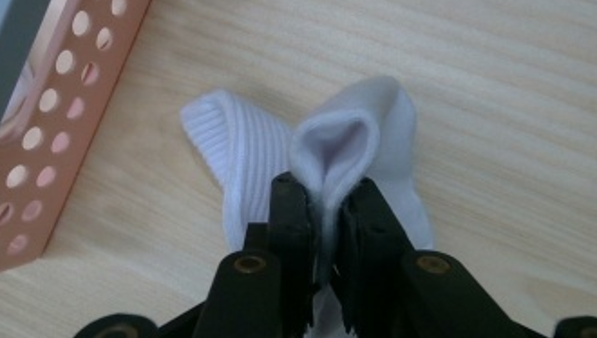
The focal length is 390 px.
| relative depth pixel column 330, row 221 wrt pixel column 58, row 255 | -8.1 centimeters. |
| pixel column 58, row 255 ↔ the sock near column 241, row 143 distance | 11.0 centimeters. |
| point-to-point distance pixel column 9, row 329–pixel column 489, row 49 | 24.7 centimeters. |
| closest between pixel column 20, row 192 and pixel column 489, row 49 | Pixel column 20, row 192. |
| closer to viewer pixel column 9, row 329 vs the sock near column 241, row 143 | The sock near column 241, row 143. |
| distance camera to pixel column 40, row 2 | 10.1 centimeters. |
